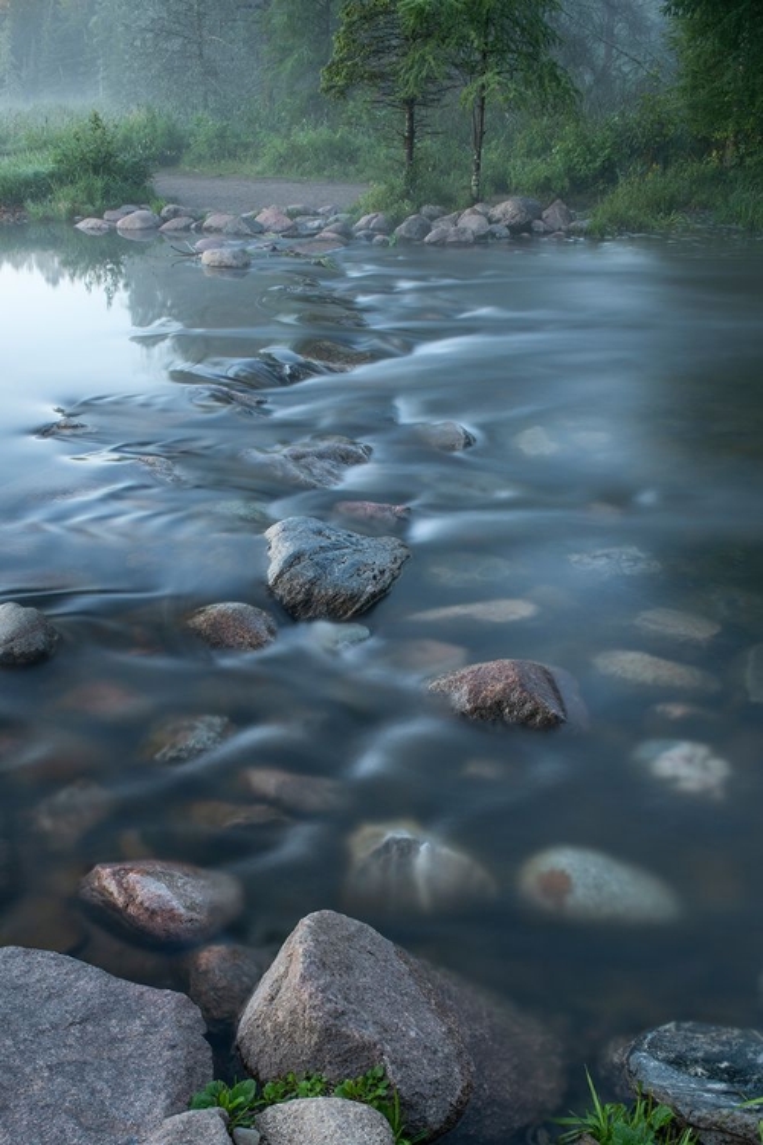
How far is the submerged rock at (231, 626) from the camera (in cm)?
451.6
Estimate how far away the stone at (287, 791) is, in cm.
358.0
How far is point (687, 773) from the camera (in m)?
3.73
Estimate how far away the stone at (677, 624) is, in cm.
468.0
